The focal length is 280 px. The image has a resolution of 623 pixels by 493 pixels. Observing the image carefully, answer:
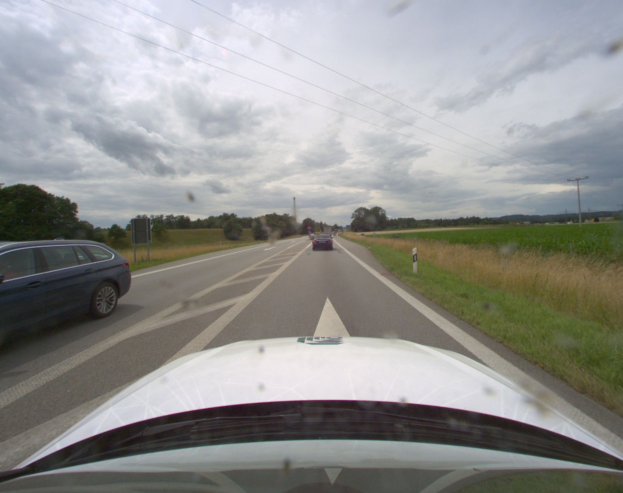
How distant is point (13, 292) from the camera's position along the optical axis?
3.83 m

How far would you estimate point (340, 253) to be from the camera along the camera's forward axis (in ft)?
66.6

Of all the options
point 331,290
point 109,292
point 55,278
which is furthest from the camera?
point 331,290

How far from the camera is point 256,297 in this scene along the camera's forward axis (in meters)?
6.72

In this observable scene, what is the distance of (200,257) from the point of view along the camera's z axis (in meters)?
19.9

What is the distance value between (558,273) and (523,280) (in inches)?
45.0

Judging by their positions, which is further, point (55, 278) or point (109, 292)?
point (109, 292)

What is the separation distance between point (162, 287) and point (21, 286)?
4.35 metres

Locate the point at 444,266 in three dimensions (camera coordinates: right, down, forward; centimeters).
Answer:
(628, 89, 1308)

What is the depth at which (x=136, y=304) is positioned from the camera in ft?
20.8

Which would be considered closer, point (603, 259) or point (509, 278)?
point (509, 278)

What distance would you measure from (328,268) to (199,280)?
5.18 metres

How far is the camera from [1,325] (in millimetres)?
3705

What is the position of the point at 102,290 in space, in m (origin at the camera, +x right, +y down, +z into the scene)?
(-3.94, 0.81, 5.36)

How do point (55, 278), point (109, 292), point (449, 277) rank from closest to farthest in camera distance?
point (55, 278), point (109, 292), point (449, 277)

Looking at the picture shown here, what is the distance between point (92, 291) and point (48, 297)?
34.1 inches

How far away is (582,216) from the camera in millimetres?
58878

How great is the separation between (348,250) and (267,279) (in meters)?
14.4

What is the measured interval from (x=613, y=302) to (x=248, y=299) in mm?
6960

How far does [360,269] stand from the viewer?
37.5ft

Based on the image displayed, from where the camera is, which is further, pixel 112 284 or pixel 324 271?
pixel 324 271

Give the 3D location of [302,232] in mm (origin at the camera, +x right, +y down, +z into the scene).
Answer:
(-2092, -3168, 61529)

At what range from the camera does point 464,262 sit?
36.6 feet
